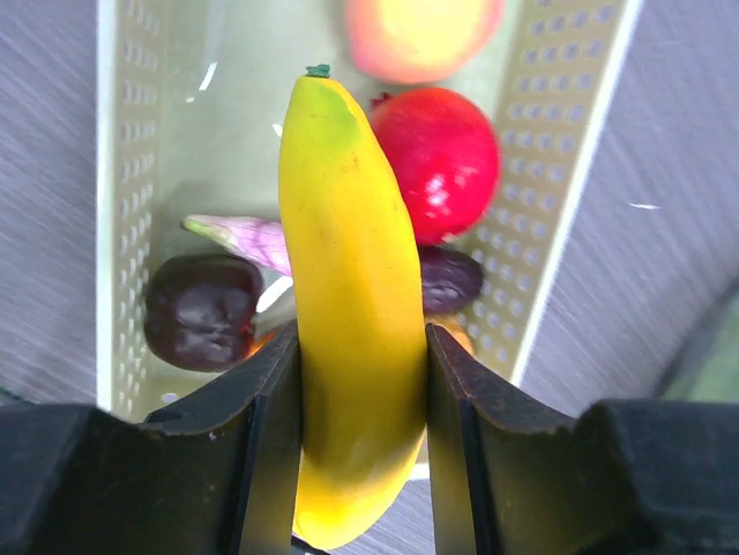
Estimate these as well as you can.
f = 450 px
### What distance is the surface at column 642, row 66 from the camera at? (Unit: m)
0.304 metres

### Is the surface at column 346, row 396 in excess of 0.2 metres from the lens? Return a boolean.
false

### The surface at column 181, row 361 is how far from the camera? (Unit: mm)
222 millimetres

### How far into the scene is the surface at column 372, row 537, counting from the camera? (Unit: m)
0.377 metres

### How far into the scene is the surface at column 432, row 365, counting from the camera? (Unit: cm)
11.6 centimetres

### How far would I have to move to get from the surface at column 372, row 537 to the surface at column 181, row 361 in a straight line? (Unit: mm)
253 millimetres

